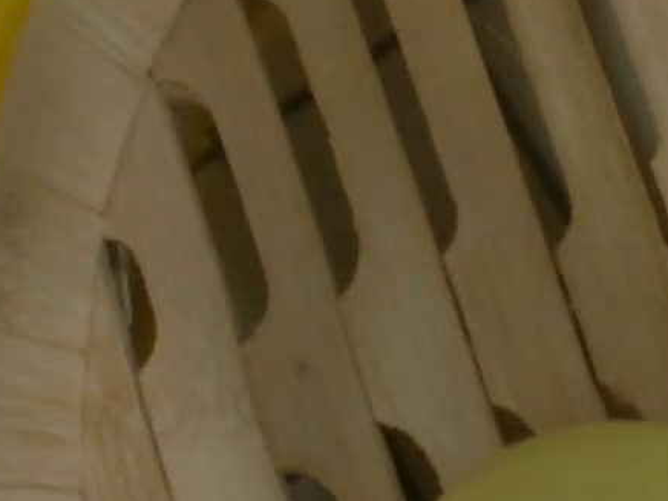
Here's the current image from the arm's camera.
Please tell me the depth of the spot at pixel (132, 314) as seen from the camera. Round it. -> I'd say 19 cm.
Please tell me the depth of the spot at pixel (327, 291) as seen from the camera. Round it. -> The spot at pixel (327, 291) sits about 19 cm away.
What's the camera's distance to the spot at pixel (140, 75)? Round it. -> That's 19 cm.
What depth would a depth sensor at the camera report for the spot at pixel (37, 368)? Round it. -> Around 17 cm.
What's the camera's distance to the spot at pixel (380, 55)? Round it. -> Looks like 20 cm.
